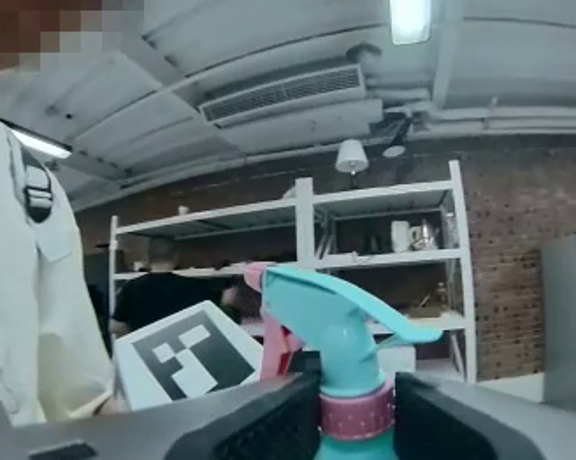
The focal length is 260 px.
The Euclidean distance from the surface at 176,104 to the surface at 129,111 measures 61 cm.
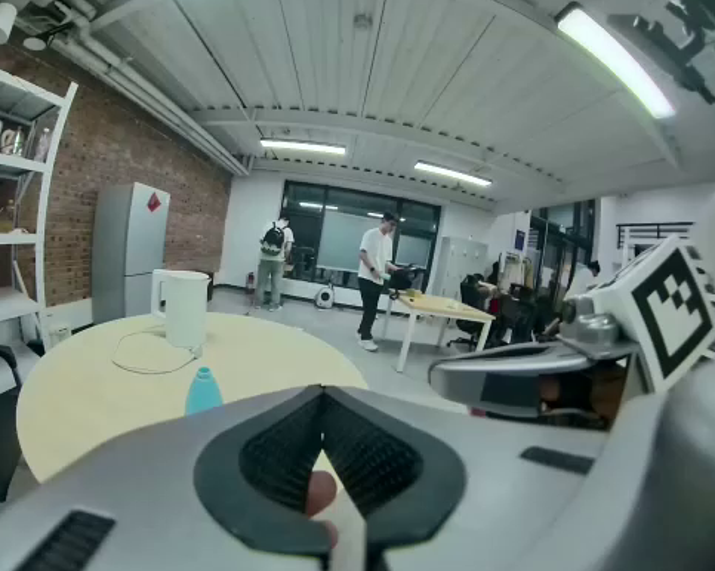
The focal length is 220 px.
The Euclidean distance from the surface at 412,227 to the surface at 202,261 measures 467 cm.
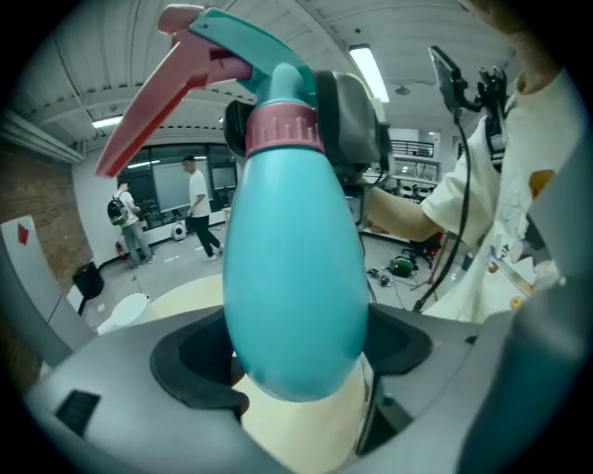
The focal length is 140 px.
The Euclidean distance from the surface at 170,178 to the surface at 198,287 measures 432 cm.
